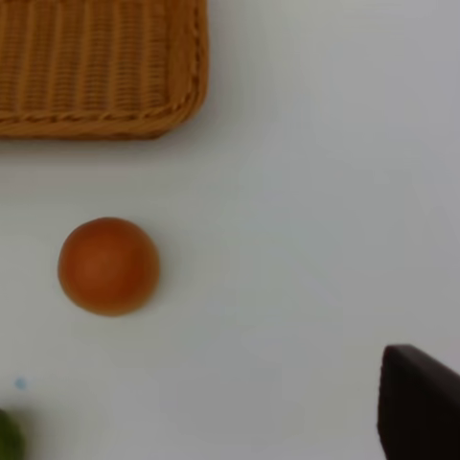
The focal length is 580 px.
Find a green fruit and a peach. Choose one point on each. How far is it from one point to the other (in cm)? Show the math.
Green fruit: at (1, 435), depth ≈ 34.4 cm
Peach: at (108, 266), depth ≈ 35.7 cm
Difference across the image ≈ 11.6 cm
Depth difference = 35.7 - 34.4 = 1.3 cm
Distance = √(difference across the image² + depth difference²) = √(11.6² + 1.3²) = 11.7 cm
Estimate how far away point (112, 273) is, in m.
0.356
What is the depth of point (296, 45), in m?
0.468
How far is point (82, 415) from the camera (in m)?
0.373
